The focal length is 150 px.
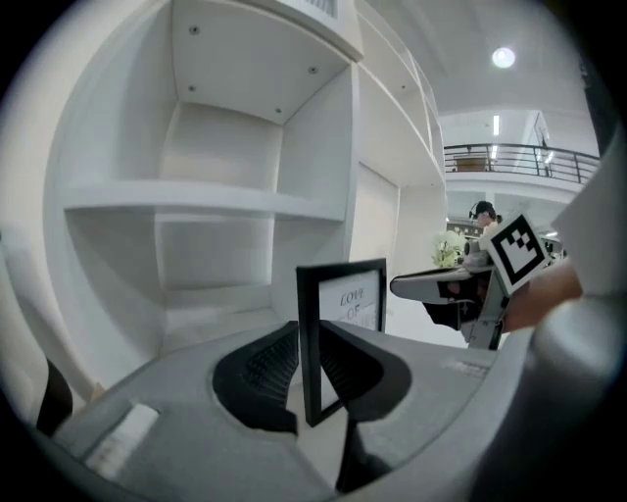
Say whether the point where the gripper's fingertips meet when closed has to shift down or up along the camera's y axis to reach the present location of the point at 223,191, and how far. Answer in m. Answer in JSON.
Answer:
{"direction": "up", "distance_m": 0.095}

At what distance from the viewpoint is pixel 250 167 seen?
0.31 metres

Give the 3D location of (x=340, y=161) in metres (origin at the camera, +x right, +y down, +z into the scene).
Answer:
(0.035, -0.109, 0.166)

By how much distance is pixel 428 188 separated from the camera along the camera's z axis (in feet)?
1.96

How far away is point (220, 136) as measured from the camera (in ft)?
0.83

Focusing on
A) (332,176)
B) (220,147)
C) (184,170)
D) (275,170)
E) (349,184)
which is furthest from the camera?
(275,170)

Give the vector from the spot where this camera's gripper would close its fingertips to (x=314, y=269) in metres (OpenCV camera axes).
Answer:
(-0.005, -0.037, 0.010)

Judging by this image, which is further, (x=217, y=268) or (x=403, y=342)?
(x=217, y=268)

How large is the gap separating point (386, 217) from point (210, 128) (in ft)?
2.47

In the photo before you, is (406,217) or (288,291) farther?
(406,217)

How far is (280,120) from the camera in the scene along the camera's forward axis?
0.930 ft

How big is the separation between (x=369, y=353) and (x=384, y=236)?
72.6 centimetres

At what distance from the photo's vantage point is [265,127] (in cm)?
29.9

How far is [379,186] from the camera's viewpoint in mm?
613

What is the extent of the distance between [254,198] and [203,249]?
26.6 centimetres

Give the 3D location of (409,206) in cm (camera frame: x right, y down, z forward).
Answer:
(52.4, -22.9, 68.9)

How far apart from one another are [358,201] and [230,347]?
578 millimetres

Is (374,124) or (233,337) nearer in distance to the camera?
(233,337)

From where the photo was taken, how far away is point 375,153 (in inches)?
16.68

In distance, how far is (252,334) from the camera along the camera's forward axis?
0.08m

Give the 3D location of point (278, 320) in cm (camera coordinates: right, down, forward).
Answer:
(-7.9, 17.0, 32.9)

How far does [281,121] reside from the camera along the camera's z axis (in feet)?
0.94

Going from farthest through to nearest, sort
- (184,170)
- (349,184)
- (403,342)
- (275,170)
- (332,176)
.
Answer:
(275,170) > (184,170) > (332,176) > (349,184) > (403,342)

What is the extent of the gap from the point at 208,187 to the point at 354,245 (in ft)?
1.76

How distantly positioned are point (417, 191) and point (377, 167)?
1.015ft

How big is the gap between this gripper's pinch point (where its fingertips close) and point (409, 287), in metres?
0.13

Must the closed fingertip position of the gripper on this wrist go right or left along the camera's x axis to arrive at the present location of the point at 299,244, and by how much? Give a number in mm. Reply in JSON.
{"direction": "left", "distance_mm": 30}
